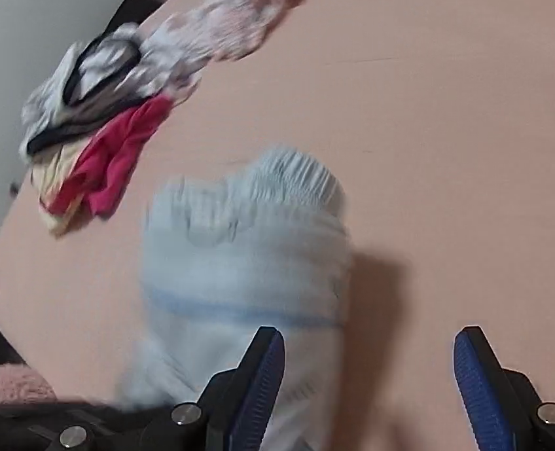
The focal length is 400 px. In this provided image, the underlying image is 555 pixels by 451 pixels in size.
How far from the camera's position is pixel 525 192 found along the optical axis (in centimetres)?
19.9

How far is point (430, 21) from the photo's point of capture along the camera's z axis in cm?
34.4

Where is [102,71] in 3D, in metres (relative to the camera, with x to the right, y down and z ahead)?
(-0.248, -0.201, 0.483)

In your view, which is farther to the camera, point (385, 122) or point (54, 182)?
point (54, 182)

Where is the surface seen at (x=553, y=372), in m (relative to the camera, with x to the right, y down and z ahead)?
(0.123, 0.070, 0.144)

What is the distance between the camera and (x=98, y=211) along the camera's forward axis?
47.2cm

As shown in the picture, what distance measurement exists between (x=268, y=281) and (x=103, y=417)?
14.5cm

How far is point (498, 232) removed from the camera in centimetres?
19.8

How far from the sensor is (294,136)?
349mm

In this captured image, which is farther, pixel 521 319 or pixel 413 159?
pixel 413 159

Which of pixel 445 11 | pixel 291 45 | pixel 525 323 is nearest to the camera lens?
pixel 525 323

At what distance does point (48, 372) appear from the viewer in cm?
39.2

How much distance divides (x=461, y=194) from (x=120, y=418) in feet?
0.806

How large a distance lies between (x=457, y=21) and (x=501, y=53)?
7.8cm

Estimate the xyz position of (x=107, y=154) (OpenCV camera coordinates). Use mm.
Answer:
(-221, -88, 478)

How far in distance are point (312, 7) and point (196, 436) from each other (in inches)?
22.08

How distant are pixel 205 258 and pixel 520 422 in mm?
136

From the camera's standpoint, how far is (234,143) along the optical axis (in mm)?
396

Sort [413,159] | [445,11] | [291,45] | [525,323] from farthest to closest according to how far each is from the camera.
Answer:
1. [291,45]
2. [445,11]
3. [413,159]
4. [525,323]

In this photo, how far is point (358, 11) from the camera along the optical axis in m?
0.433

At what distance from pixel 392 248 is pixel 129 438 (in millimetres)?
191

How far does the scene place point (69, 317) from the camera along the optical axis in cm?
41.6
